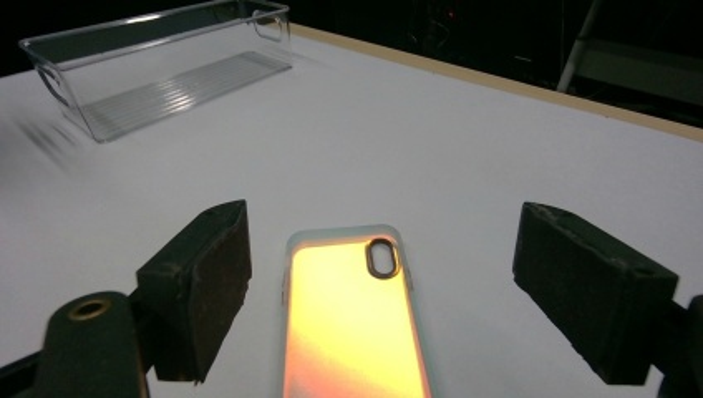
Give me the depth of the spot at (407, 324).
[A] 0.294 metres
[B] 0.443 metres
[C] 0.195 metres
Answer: [C] 0.195 metres
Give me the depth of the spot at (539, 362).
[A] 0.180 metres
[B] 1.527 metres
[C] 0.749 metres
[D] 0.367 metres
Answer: [A] 0.180 metres
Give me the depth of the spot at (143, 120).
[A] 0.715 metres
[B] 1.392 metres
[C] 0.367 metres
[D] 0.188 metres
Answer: [C] 0.367 metres
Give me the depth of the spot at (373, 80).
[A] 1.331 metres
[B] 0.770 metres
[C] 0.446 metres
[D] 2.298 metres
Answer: [C] 0.446 metres
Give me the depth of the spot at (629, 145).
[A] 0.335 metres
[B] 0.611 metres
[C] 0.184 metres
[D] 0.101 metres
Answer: [A] 0.335 metres
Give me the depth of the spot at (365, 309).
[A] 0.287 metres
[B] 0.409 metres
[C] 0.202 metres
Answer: [C] 0.202 metres
